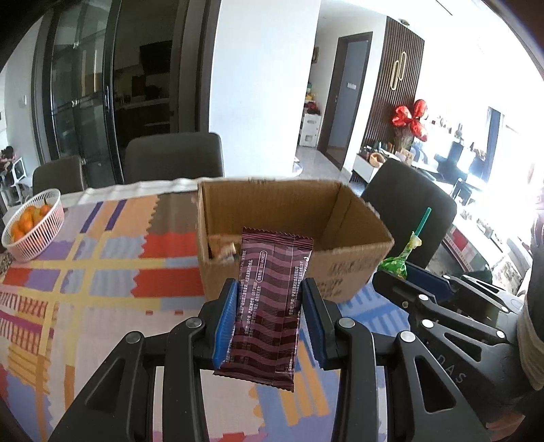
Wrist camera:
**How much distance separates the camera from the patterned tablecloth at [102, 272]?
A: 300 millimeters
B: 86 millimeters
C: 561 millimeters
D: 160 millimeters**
A: 300 millimeters

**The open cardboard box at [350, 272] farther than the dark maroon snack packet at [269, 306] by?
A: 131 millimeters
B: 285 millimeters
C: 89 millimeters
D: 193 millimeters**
A: 131 millimeters

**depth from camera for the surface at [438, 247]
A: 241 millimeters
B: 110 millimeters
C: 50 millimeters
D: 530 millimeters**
D: 530 millimeters

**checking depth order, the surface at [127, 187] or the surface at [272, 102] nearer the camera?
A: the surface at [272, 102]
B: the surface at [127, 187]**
B: the surface at [127, 187]

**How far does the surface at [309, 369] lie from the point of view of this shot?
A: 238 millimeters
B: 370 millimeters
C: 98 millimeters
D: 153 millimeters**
A: 238 millimeters

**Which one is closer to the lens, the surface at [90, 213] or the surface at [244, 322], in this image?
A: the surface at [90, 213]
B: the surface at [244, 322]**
B: the surface at [244, 322]

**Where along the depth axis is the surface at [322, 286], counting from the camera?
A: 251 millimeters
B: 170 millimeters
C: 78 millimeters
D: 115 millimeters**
A: 251 millimeters

